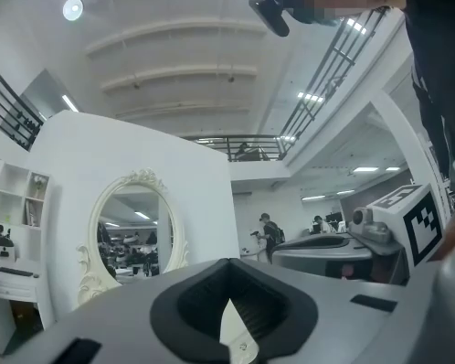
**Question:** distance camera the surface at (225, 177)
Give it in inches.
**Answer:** 54.4 in

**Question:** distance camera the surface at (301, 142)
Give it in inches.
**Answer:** 106.3 in

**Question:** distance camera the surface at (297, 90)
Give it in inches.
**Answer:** 111.0 in

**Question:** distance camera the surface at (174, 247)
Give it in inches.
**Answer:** 30.3 in

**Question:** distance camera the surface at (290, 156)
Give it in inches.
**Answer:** 126.1 in

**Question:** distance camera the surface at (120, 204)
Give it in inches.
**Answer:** 26.8 in

